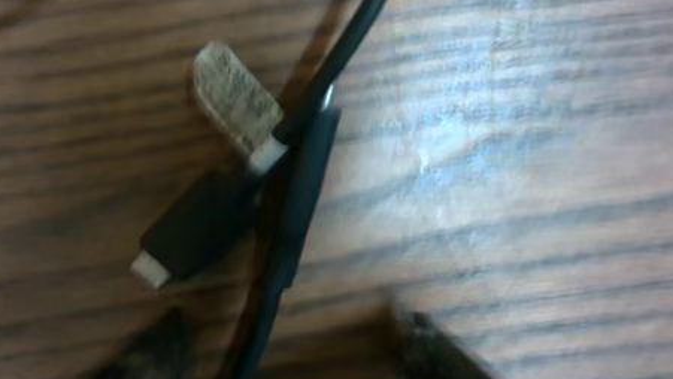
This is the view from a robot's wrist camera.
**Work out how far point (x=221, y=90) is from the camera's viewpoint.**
0.094m

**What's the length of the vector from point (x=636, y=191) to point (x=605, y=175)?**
0.007m

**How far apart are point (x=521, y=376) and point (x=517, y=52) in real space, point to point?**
0.067m

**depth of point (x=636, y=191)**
0.103m

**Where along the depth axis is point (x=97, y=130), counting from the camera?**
0.095m

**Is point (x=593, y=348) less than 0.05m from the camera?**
No

